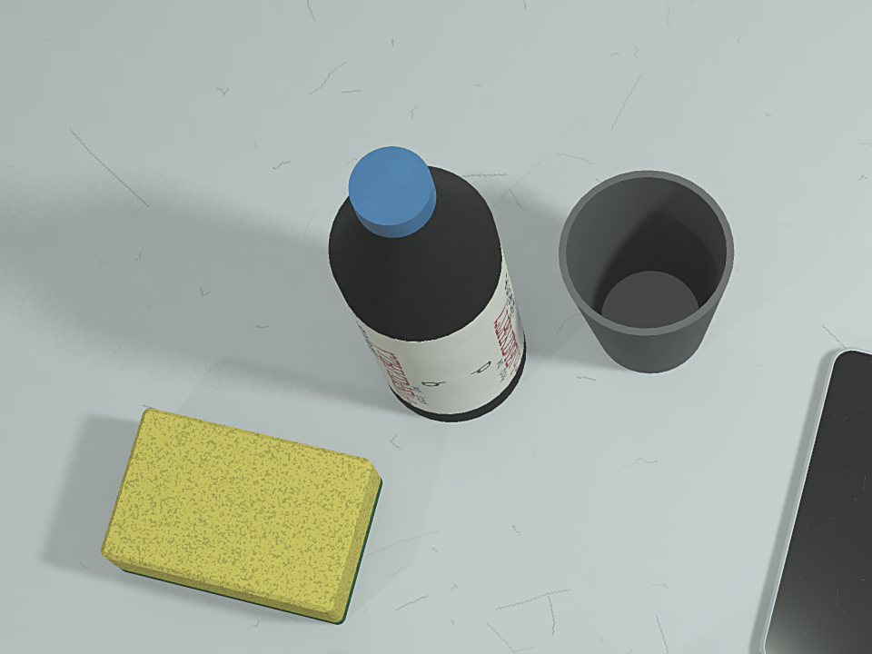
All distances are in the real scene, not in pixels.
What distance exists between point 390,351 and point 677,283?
0.16m

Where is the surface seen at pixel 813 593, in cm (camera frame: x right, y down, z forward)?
(15.8, 11.2, 89.3)

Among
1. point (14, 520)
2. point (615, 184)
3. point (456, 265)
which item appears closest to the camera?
point (456, 265)

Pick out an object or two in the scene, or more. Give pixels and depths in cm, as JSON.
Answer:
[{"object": "bottle", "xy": [428, 285], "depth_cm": 79.0}]

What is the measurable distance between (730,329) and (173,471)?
252 millimetres

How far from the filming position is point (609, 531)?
3.017 feet

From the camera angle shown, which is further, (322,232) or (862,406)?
(322,232)

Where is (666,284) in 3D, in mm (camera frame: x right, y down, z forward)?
(102, -19, 945)

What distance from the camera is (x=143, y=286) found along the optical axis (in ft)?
3.21

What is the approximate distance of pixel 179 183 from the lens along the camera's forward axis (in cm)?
99.1

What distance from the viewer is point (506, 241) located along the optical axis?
96.4 centimetres

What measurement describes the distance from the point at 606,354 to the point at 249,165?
0.19m

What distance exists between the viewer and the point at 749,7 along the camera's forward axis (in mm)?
984

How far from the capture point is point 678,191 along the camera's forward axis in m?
0.87

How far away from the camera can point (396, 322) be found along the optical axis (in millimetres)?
804

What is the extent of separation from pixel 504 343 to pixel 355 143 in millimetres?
154

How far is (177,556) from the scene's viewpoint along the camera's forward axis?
0.90m
